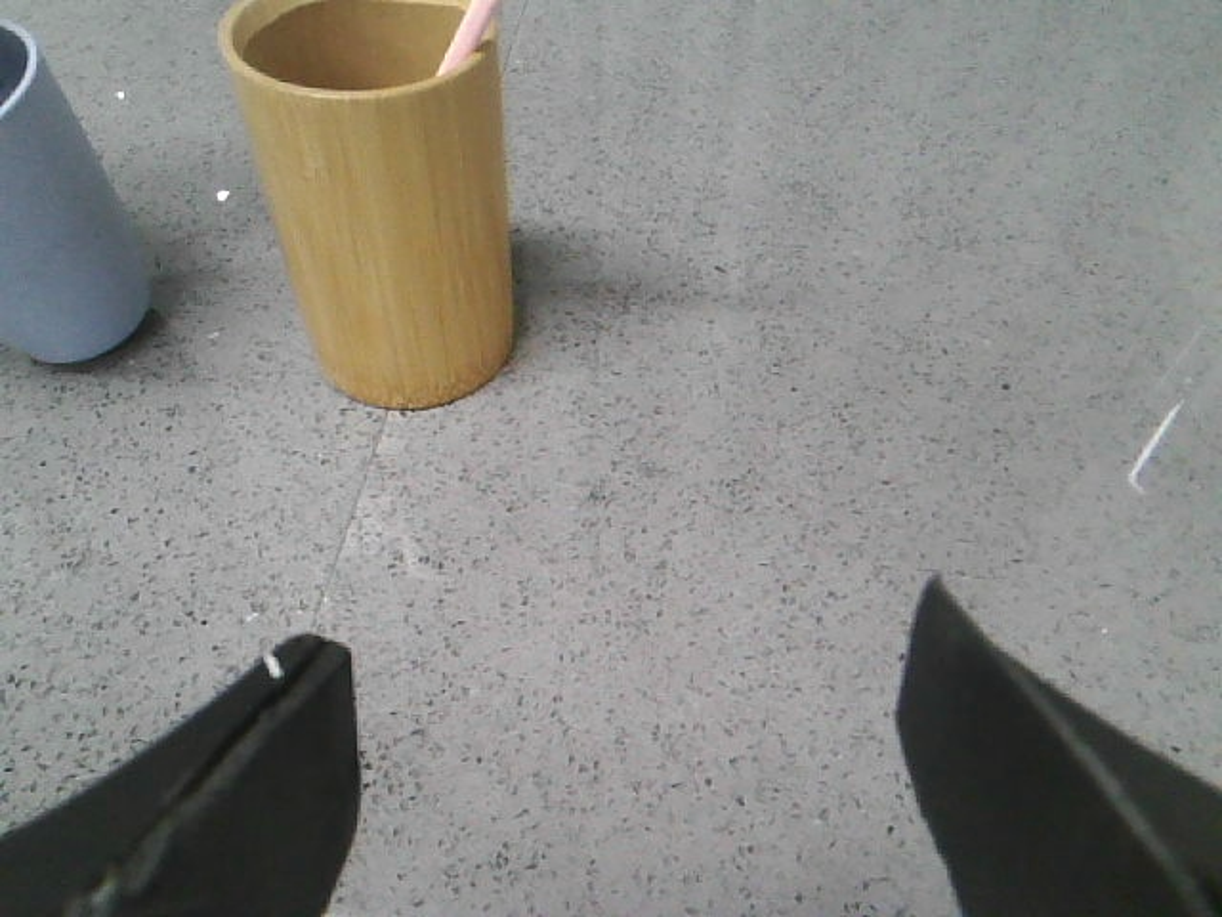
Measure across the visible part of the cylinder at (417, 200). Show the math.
Real size ≈ 7.6 cm
Edges: (270, 208), (507, 196)
Size in pixels = √((507 − 270)² + (208 − 196)²) = 237 px
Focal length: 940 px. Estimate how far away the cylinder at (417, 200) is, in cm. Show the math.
Depth = focal length × real size ÷ size in pixels = 940 × 7.6 ÷ 237 = 30.1 cm
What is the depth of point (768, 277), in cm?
41.2
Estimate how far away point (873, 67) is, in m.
0.52
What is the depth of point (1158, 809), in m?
0.07
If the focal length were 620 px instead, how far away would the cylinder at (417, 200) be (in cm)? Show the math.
Depth = focal length × real size ÷ size in pixels = 620 × 7.6 ÷ 237 = 19.9 cm
